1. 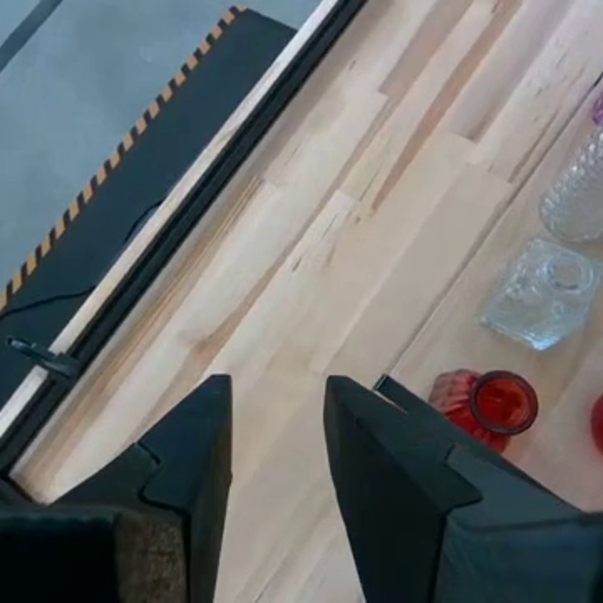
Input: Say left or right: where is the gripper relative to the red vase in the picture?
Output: Left
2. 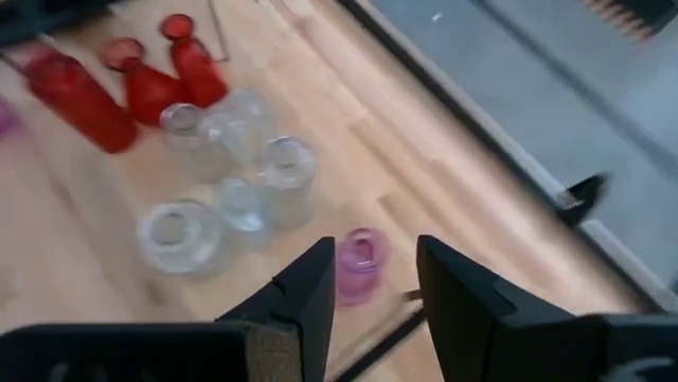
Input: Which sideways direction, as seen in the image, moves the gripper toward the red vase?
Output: Left
